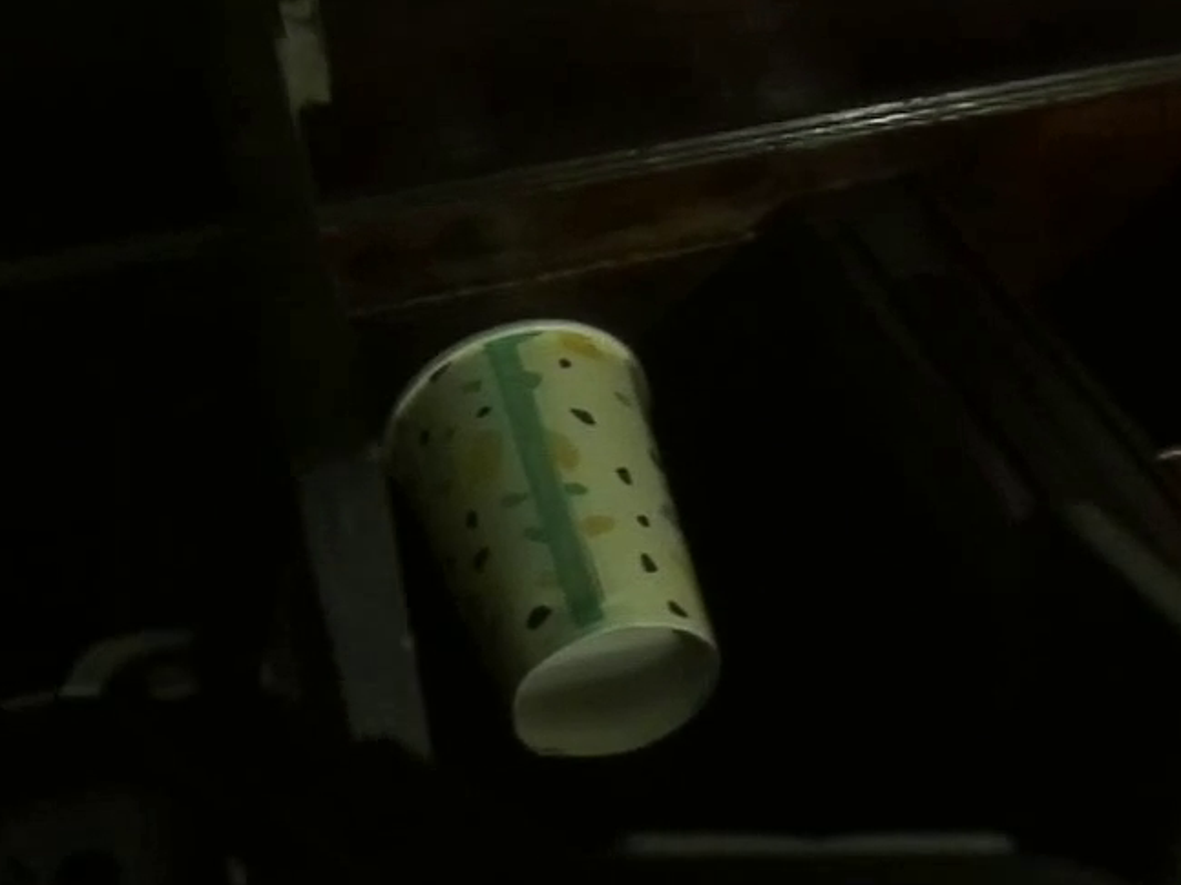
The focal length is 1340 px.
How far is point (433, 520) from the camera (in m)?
0.393
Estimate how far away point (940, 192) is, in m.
0.415
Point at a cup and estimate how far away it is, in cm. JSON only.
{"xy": [517, 440], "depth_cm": 38.0}
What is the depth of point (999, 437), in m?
0.332
